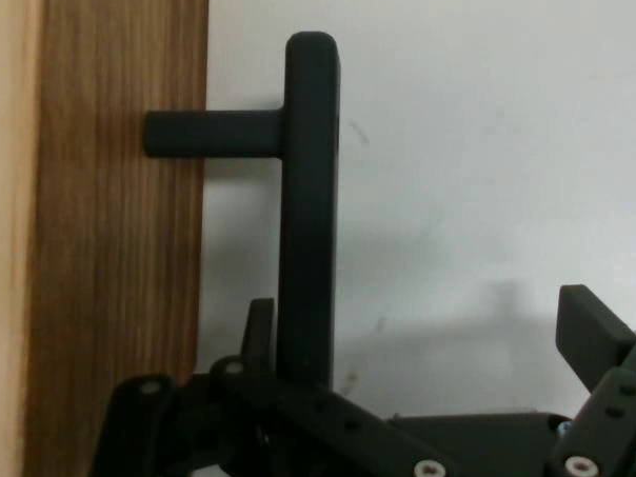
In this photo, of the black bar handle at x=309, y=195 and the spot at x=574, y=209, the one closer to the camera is the black bar handle at x=309, y=195.
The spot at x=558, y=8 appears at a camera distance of 22.6 cm.
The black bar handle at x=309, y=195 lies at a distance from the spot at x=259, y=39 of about 10.2 cm.
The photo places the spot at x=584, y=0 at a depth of 22.5 cm.
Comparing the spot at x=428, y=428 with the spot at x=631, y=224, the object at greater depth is the spot at x=631, y=224.
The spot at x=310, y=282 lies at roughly 16.4 cm from the camera.
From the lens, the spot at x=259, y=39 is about 24.4 cm away.
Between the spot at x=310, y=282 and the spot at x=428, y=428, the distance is 5.9 cm.
